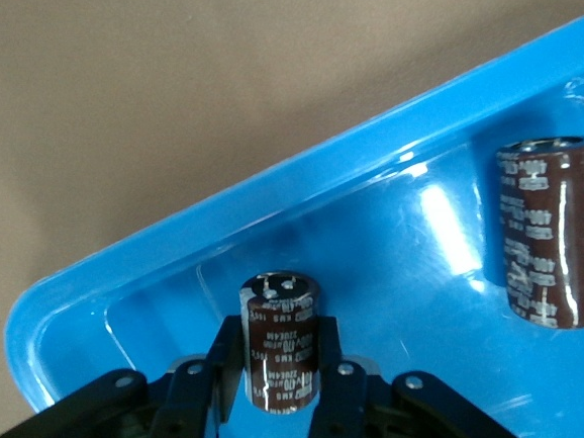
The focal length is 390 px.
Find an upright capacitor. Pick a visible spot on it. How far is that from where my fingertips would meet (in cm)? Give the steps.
Where the fingertips would meet: at (279, 353), depth ≈ 16.4 cm
Upright capacitor: at (279, 342), depth ≈ 13.5 cm
Forward = object depth − fingertip depth = 13.5 − 16.4 = -2.9 cm
Right of the fingertips ≈ 0.2 cm
Down from the fingertips ≈ -1.5 cm
Total distance = √(forward² + right² + down²) = √((-2.9)² + 0.2² + (-1.5)²) = 3.3 cm
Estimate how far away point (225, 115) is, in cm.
15.1
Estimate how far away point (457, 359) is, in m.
0.167
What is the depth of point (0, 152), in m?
0.161
